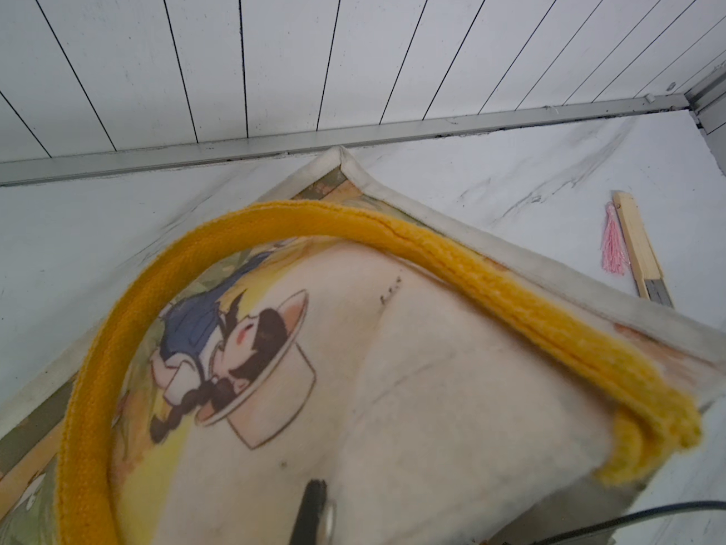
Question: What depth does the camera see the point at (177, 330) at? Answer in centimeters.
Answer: Its depth is about 16.8 centimeters.

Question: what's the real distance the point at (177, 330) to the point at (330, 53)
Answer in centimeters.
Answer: Around 27.2 centimeters, point to point.

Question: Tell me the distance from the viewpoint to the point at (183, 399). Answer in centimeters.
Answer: 14.3 centimeters or so.

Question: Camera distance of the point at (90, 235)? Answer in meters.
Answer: Around 0.306 meters.

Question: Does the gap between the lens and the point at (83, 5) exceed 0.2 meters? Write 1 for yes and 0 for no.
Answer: 1

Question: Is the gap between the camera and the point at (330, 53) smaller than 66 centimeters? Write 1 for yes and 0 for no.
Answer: 1

